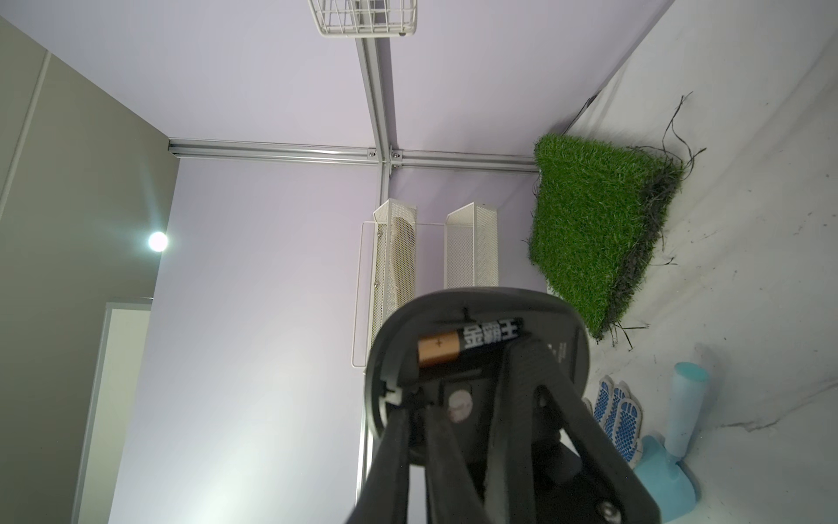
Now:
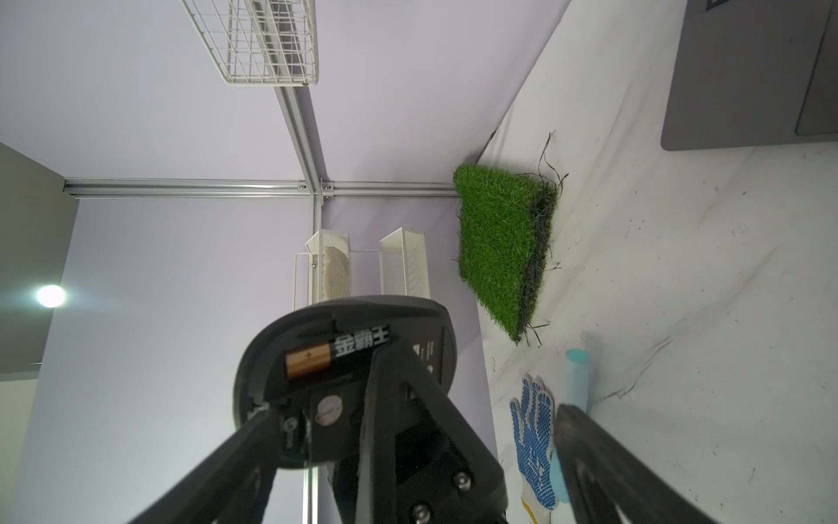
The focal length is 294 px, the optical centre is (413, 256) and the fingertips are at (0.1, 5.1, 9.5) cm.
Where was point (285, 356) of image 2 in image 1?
[417, 342]
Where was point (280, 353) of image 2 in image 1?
[413, 337]
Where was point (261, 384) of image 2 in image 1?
[394, 368]
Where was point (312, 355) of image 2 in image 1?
[442, 343]
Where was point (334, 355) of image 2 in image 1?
[463, 346]
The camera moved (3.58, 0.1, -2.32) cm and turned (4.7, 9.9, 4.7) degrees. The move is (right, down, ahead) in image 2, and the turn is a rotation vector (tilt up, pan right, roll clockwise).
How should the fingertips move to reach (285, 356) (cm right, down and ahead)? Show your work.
Match in image 1: (417, 342)
Lens distortion: small
Corrected for the turn = (417, 342) rotated by (-4.7, -9.9, -4.7) degrees = (374, 371)
Disparity in x = 374 - 285 = 89 px
Pixels from centre = 374 - 413 = -39 px
Depth = (focal length × move right - pixels from centre × move ahead) / disparity = (294 × 3.58 - (-39) × (-2.32)) / 89 = (1052.52 - 90.48) / 89 = 962.04 / 89 = 10.8 cm
Right of the camera ≈ -4.7 cm
Down from the camera ≈ 3.4 cm
Offset = (right, down, depth) - fingertips = (-4.7, 3.4, 10.8) - (0.1, 5.1, 9.5) = (-4.8, -1.7, 1.3) cm
Would closing now pinch that exact spot? no
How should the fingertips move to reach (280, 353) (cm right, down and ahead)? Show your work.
Match in image 1: (413, 337)
Lens distortion: small
Corrected for the turn = (413, 337) rotated by (-4.7, -9.9, -4.7) degrees = (369, 367)
Disparity in x = 369 - 280 = 89 px
Pixels from centre = 369 - 413 = -44 px
Depth = (focal length × move right - pixels from centre × move ahead) / disparity = (294 × 3.58 - (-44) × (-2.32)) / 89 = (1052.52 - 102.08) / 89 = 950.44 / 89 = 10.7 cm
Right of the camera ≈ -4.9 cm
Down from the camera ≈ 3.3 cm
Offset = (right, down, depth) - fingertips = (-4.9, 3.3, 10.7) - (0.1, 5.1, 9.5) = (-5.0, -1.8, 1.2) cm
Would closing now pinch that exact spot? no
